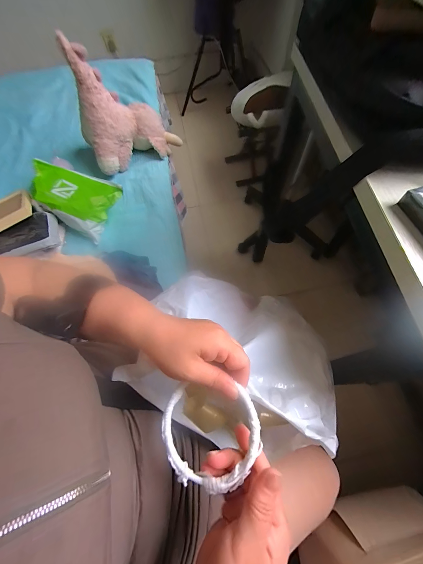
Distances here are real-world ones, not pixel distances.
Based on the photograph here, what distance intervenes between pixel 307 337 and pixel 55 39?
2.540ft

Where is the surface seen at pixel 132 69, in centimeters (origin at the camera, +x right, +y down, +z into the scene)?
(-32.6, -87.7, 92.8)

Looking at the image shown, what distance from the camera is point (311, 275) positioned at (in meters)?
1.092

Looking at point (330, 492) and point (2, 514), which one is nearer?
point (2, 514)

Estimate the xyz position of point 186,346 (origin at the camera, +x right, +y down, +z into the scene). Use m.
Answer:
(-0.024, 0.061, 0.213)

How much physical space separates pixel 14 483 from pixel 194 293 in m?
0.275

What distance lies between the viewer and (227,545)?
171 mm

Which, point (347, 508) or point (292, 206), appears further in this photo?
point (292, 206)

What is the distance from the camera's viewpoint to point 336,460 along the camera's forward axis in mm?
748

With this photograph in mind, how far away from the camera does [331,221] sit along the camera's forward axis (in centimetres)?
95.3

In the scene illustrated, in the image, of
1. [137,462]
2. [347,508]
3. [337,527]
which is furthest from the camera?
[347,508]

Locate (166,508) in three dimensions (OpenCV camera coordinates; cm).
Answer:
(-5.2, 26.1, 26.0)

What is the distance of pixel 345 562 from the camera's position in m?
0.336

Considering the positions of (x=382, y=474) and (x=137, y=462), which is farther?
(x=382, y=474)

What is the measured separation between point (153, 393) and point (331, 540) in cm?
39.6

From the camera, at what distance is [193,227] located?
127.1 centimetres

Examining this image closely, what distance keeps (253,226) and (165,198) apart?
0.621 meters

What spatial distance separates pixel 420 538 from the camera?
35.0 centimetres

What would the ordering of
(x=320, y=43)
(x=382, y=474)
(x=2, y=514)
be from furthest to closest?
(x=382, y=474) > (x=320, y=43) > (x=2, y=514)

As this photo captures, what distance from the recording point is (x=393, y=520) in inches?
15.59

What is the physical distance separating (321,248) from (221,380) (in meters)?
0.988

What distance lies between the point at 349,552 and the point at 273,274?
0.921m

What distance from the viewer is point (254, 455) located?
0.669 feet
